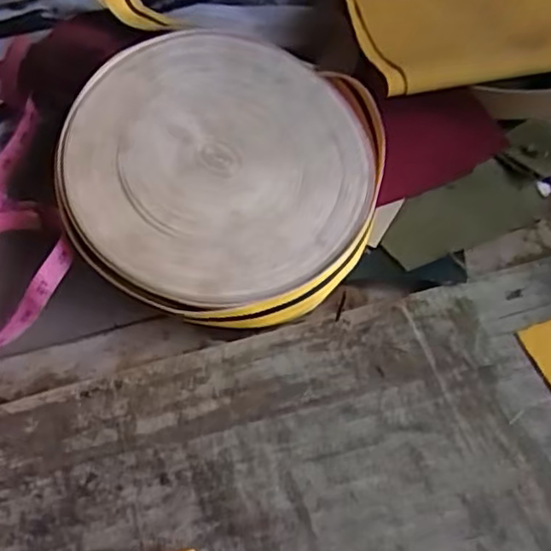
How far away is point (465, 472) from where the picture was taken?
38.3 cm

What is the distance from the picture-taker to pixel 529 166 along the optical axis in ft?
1.787

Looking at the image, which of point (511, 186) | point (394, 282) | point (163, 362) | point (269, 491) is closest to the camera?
point (269, 491)

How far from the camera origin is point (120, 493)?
0.369 metres

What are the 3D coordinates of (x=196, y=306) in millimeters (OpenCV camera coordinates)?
(-50, 20, 422)

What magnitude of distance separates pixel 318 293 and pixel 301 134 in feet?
0.390

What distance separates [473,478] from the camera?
0.381 m

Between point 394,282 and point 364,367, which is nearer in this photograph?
point 364,367

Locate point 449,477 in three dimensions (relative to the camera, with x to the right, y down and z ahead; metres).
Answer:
(0.099, 0.116, 0.381)

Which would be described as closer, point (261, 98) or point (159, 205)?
point (159, 205)

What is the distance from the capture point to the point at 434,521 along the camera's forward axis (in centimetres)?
36.6

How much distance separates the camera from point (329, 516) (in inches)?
14.36

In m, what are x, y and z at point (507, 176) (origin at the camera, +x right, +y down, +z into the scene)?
(0.179, -0.076, 0.544)

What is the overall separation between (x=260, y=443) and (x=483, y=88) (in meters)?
0.343

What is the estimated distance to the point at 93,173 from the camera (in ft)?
1.486

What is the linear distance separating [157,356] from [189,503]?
103mm

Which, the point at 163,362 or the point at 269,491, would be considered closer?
the point at 269,491

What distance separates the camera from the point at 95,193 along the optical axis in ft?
1.461

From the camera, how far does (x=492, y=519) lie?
36.8cm

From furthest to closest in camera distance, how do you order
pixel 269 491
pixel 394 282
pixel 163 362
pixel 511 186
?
1. pixel 511 186
2. pixel 394 282
3. pixel 163 362
4. pixel 269 491

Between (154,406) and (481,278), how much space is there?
0.235 m

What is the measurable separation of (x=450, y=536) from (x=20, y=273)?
1.213 ft

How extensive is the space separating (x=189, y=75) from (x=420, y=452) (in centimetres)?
30.1
